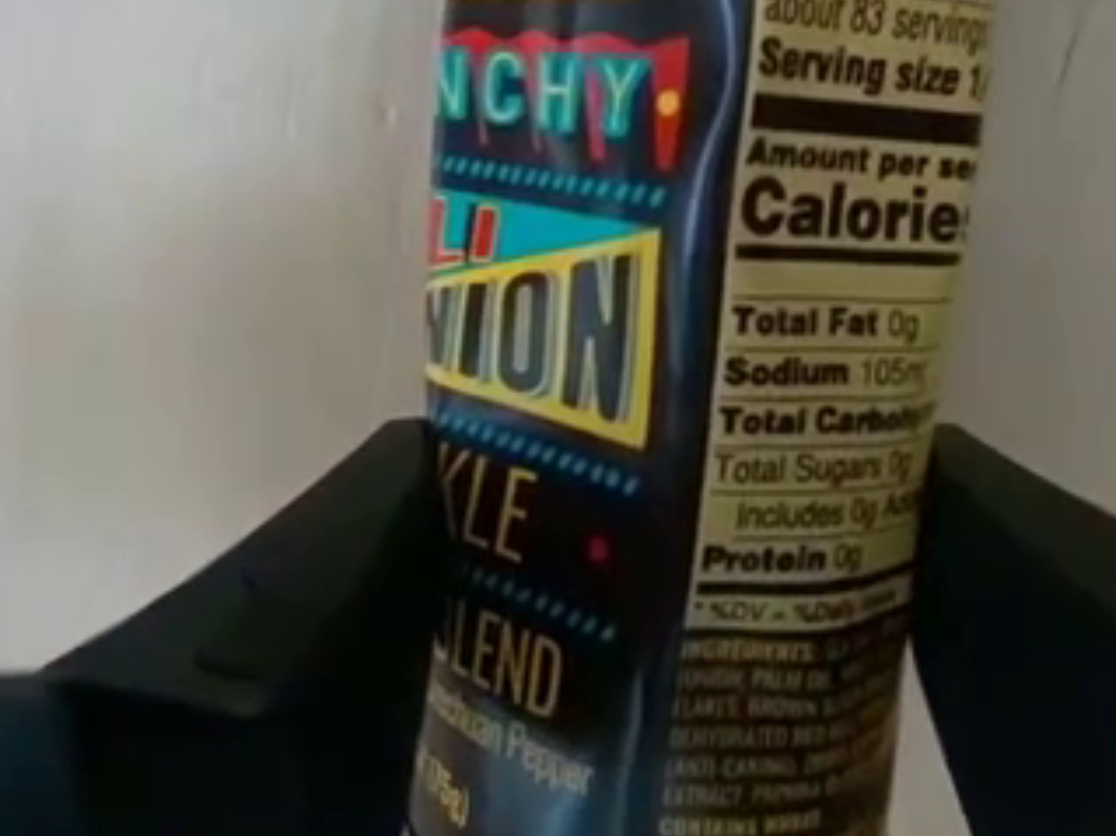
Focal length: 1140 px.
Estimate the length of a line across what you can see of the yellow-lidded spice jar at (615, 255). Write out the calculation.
Physical span ~ 4.2 cm
Edge pixels: (428, 236), (954, 292)
Span in the image = sqrt((954 - 428)**2 + (292 - 236)**2) = 529 px
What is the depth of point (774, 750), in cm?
8.5
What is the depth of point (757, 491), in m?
0.082
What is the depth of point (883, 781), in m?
0.094
